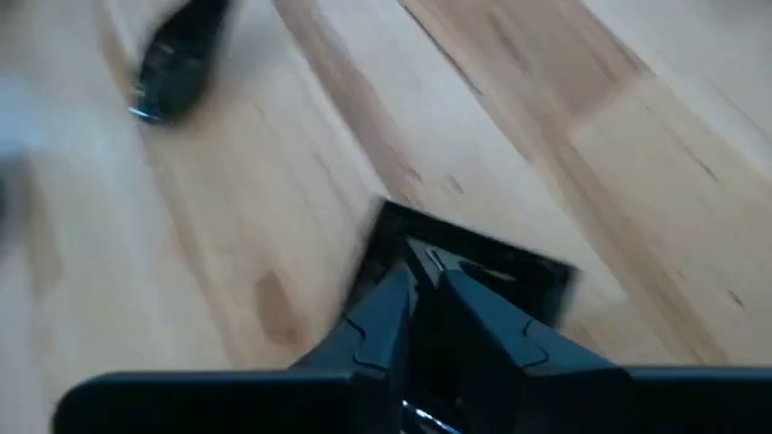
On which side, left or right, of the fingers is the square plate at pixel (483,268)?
Right.
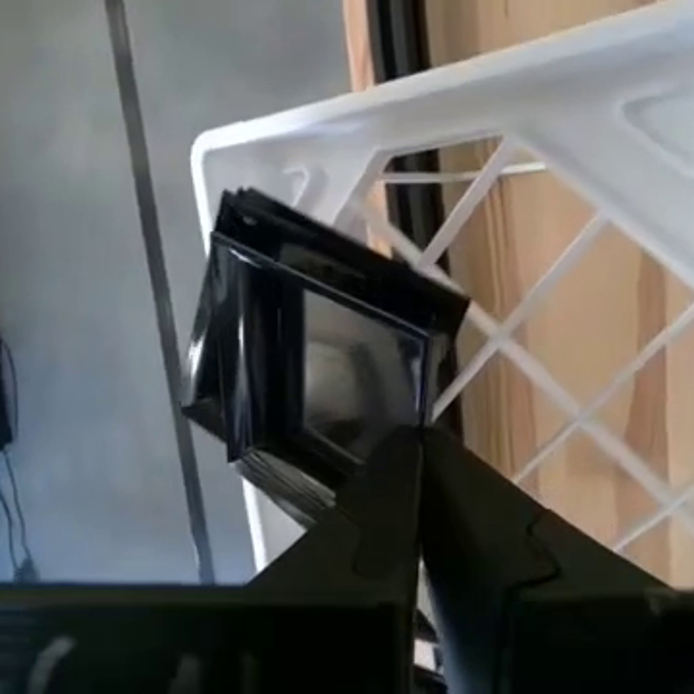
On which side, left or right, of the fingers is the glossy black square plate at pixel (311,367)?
Left.
